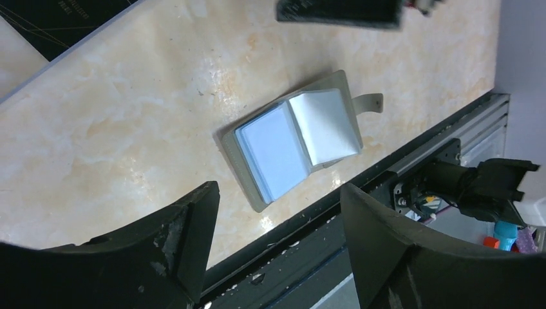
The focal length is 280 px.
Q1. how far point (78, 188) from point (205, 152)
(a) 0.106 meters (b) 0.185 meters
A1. (a) 0.106 meters

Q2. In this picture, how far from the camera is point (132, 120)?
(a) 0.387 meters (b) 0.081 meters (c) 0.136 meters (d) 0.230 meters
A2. (d) 0.230 meters

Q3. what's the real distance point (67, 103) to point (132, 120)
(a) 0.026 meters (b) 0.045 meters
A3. (b) 0.045 meters

